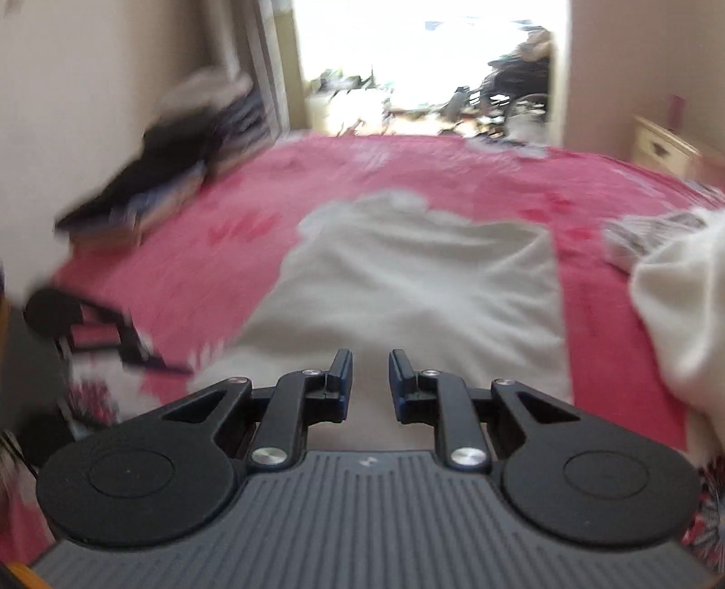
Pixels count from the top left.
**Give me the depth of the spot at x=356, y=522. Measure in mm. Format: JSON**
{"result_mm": 45}

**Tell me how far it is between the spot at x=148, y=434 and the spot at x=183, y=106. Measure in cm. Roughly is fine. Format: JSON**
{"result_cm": 83}

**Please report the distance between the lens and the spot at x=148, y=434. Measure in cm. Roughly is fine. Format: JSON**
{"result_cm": 6}

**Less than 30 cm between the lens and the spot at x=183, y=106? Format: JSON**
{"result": false}

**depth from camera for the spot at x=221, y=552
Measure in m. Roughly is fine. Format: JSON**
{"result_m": 0.04}

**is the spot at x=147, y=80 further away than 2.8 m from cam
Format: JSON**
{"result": false}

